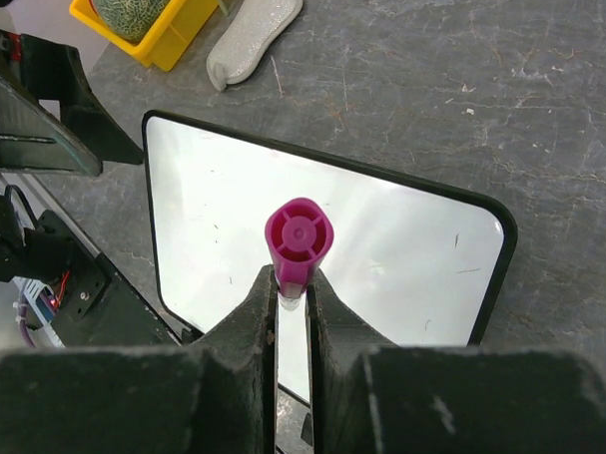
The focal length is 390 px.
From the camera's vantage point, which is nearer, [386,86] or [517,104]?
[517,104]

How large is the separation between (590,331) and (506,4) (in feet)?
1.00

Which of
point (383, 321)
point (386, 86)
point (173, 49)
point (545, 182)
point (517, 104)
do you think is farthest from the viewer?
point (173, 49)

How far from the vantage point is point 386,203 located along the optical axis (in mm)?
218

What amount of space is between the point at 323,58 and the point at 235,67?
0.373 feet

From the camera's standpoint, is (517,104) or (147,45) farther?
(147,45)

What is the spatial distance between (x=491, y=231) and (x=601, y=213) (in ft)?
0.55

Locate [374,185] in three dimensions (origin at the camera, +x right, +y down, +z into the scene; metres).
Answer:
(0.040, -0.023, 0.219)

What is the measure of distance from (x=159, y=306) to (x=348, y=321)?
40.4 centimetres

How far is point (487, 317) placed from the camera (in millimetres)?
208

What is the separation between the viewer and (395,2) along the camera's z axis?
16.95 inches

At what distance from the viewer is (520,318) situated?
0.30m

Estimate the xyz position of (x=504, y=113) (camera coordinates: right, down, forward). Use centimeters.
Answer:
(17.9, -10.1, 34.6)

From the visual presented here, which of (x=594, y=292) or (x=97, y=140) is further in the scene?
(x=97, y=140)

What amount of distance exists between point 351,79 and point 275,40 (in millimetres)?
134

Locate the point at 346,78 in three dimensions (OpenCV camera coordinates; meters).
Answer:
(0.048, -0.163, 0.429)

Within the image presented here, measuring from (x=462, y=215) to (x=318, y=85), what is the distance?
297 millimetres

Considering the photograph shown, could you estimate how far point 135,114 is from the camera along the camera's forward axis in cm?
57.1

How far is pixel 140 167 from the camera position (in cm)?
53.2

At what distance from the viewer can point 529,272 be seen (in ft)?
0.99

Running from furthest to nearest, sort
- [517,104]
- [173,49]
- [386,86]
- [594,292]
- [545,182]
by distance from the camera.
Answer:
[173,49] > [386,86] > [517,104] > [545,182] > [594,292]

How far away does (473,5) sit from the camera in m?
0.39

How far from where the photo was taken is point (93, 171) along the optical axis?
0.932 ft
